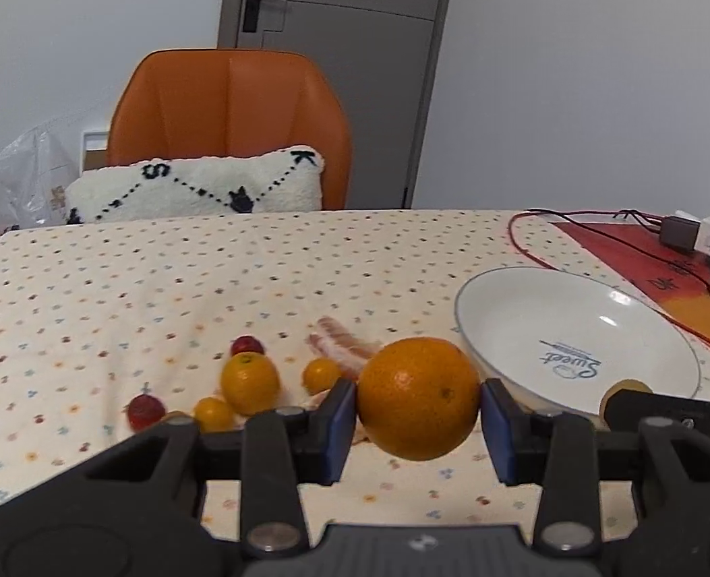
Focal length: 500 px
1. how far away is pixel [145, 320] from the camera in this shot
38.4cm
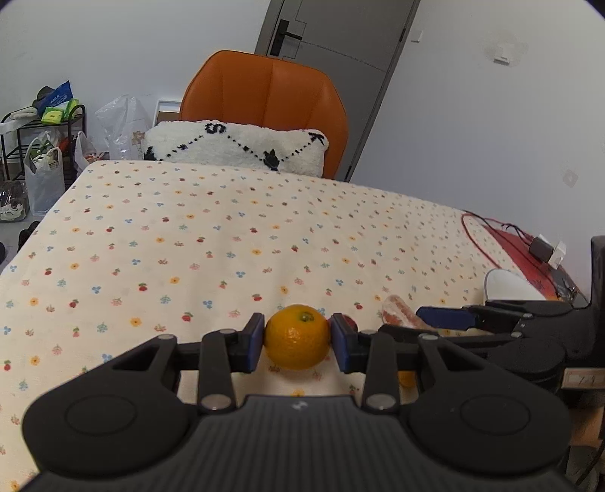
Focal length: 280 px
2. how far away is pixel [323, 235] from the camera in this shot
30.7cm
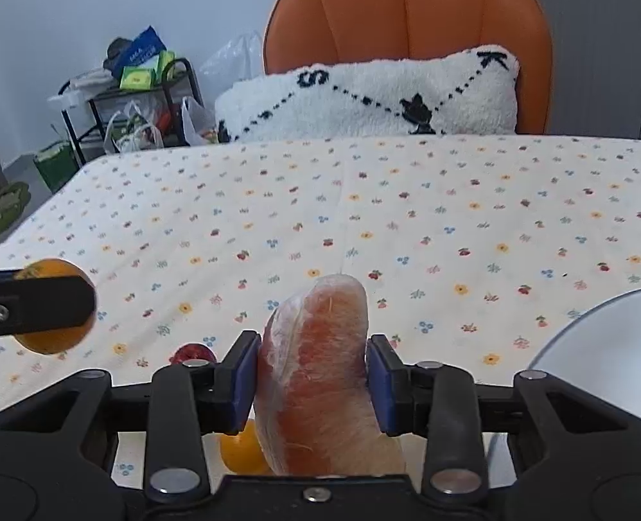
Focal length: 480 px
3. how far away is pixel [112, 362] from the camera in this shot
25.9cm
